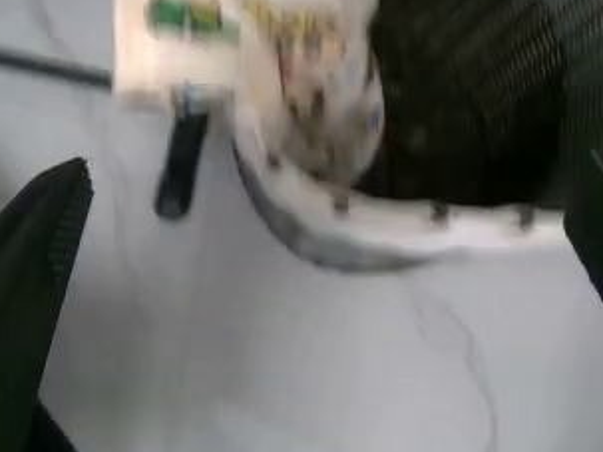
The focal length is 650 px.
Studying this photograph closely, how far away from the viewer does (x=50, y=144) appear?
0.689 metres

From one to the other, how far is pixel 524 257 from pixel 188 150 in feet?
1.417

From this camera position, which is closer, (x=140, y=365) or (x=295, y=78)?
(x=295, y=78)

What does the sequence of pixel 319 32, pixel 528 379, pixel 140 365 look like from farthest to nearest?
1. pixel 528 379
2. pixel 140 365
3. pixel 319 32

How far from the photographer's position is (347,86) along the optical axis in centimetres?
32.3

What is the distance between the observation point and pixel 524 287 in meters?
0.800

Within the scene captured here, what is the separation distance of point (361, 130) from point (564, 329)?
1.784ft

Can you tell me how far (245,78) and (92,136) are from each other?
473mm

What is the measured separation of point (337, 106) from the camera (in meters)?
0.339

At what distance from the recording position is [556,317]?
803mm

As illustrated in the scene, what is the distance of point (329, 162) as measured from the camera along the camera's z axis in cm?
37.0

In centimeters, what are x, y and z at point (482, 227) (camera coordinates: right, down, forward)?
(8.3, 0.0, 30.1)

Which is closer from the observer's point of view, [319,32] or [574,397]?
[319,32]

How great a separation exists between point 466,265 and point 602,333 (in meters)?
0.194

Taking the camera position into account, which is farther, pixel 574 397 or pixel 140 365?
pixel 574 397

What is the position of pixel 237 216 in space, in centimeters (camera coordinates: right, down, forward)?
(-7.2, -1.2, 72.7)

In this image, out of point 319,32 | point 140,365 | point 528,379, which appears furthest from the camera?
point 528,379

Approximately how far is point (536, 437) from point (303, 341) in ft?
0.984

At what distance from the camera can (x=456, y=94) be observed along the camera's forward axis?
0.831 metres

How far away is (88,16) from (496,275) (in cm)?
57.1

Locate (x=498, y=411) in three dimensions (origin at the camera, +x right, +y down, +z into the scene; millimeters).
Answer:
(227, 213, 765)

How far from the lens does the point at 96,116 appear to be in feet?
2.316

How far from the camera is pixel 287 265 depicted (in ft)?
2.407
